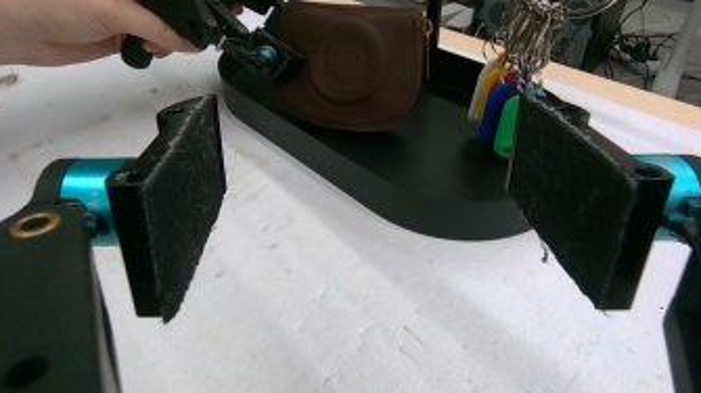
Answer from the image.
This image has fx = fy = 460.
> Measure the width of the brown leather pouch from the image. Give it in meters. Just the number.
0.08
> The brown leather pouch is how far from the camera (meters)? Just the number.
0.29
